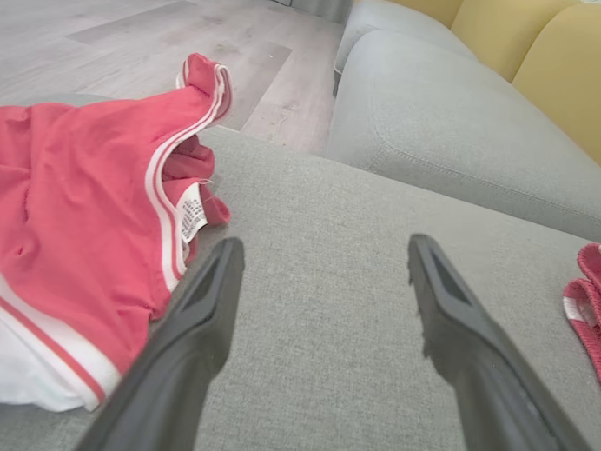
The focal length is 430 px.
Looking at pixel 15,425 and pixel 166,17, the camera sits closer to pixel 15,425.
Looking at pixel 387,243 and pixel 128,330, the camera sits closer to pixel 128,330.
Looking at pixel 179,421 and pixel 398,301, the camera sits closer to pixel 179,421.
